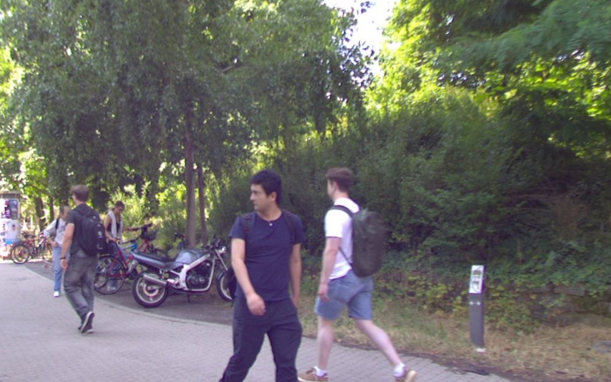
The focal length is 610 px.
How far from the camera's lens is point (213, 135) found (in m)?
11.2

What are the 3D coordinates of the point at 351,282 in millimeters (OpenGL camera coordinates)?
(349, -717, -5101)

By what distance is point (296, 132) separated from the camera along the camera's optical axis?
12.8 m

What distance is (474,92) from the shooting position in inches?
495

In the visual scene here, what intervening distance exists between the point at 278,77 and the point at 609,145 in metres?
5.02

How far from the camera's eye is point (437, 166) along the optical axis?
954 centimetres

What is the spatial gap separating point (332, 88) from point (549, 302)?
14.4 feet

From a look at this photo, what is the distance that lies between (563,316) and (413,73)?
14.8 m

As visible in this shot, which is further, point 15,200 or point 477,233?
point 15,200

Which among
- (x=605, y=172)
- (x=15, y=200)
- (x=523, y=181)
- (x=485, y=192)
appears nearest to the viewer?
(x=485, y=192)

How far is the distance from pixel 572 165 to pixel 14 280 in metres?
11.1

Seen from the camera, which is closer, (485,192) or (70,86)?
(485,192)

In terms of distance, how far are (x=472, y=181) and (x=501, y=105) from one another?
240 centimetres

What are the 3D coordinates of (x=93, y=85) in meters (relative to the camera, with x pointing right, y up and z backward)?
(-3.90, 1.91, -10.86)

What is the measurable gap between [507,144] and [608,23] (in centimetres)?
323

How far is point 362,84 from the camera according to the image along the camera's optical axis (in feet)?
32.1

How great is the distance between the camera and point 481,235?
30.1ft

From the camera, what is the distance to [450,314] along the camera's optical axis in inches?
313

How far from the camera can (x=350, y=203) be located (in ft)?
16.8

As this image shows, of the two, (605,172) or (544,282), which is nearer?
(544,282)

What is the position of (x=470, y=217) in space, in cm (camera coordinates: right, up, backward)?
(210, -34, -857)

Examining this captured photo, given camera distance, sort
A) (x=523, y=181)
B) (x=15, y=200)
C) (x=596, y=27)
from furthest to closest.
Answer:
1. (x=15, y=200)
2. (x=523, y=181)
3. (x=596, y=27)

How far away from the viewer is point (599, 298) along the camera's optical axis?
7.19m
